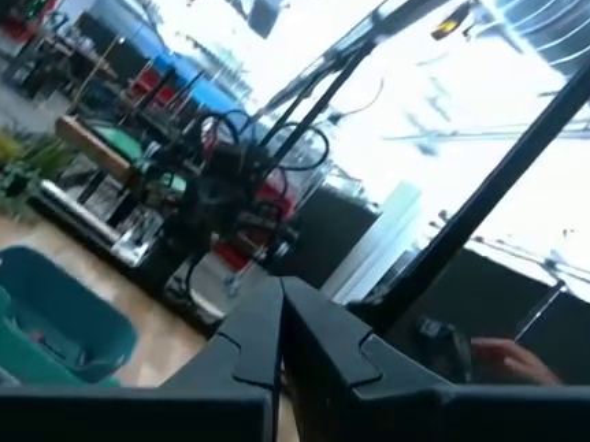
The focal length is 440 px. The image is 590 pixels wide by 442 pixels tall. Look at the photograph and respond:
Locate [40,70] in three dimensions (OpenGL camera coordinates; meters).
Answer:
(-2.827, 1.679, -4.605)

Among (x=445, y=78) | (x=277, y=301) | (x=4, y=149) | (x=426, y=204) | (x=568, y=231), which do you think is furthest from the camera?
(x=426, y=204)

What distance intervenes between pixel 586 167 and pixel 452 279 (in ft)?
4.30

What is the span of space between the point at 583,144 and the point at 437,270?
10.825ft

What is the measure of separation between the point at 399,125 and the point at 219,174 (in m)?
4.59

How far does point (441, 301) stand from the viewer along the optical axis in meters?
3.11

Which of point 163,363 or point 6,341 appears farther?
point 163,363

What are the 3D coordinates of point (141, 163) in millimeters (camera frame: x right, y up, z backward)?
(-612, 230, -1708)

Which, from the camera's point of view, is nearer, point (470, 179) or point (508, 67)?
point (508, 67)

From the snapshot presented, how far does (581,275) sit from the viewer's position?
3440 mm

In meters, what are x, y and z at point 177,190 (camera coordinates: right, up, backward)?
(-0.151, 0.039, -0.554)

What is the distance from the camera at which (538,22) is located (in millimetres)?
2085

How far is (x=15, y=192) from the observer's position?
590mm

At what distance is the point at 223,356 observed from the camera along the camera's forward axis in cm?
6.5

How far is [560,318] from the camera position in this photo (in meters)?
2.59

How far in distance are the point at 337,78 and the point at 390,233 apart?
3159 millimetres

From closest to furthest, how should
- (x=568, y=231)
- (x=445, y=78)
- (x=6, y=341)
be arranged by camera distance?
(x=6, y=341), (x=568, y=231), (x=445, y=78)

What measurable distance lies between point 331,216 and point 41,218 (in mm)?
4666

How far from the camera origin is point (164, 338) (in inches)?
24.83

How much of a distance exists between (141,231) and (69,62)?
4.73 meters

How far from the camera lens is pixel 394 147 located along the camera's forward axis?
495.2cm

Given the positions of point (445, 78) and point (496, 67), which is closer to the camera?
point (496, 67)

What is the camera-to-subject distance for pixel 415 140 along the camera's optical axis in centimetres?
488.2
